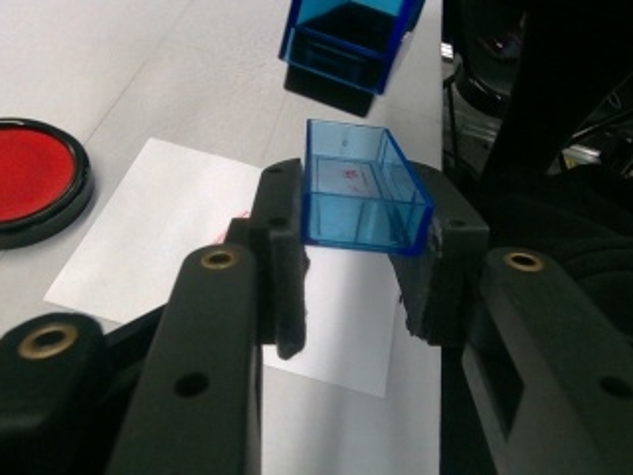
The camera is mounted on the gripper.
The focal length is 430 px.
Range to the stamp located at (349, 46) (m)? Answer in a sentence.
=> The stamp located at (349, 46) lies at roughly 0.112m from the camera.
Need the farther of pixel (293, 264) and pixel (143, 189) from the camera. Answer in a sentence.
=> When pixel (293, 264) and pixel (143, 189) are compared by camera distance, the farther is pixel (143, 189).
Say whether pixel (529, 44) is located less than 0.2m from the camera that shot this. (yes/no)
=> no
the depth at pixel (220, 113) (m)? Answer in a sentence.
=> Measured from the camera, pixel (220, 113) is 0.259m away.
Find the distance between the stamp located at (349, 46) and pixel (143, 189). I need it in m. Answer in a sentence.
=> The segment joining the stamp located at (349, 46) and pixel (143, 189) has a length of 0.146m.
Could you work out the distance between pixel (378, 416) and pixel (293, 264) (m)? Answer in a sentence.
=> Pixel (293, 264) lies at a distance from pixel (378, 416) of about 0.119m.
nearer the camera? pixel (378, 416) or pixel (495, 198)
Answer in a sentence.
=> For pixel (378, 416) versus pixel (495, 198), closer to the camera is pixel (378, 416).
Using depth, how far is pixel (220, 113) from pixel (495, 198) (m)? Answer in a sentence.
=> The 3D distance between pixel (220, 113) and pixel (495, 198) comes to 0.192m.
